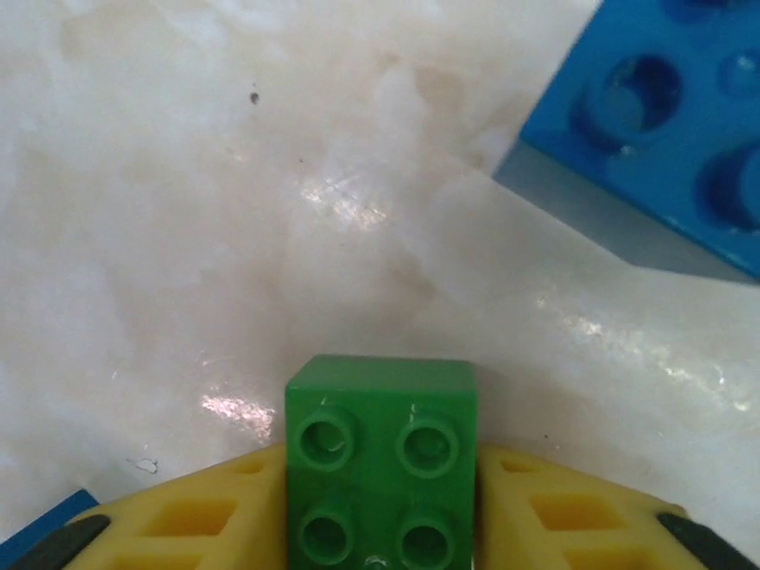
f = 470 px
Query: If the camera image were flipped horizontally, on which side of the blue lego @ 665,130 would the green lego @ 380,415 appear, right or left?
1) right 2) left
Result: 1
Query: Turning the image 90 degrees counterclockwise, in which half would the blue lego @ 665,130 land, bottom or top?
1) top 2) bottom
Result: 1
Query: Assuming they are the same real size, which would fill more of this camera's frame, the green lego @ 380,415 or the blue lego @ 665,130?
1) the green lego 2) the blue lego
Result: 2
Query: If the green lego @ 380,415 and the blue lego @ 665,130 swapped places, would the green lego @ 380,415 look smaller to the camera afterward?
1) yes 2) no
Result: 2
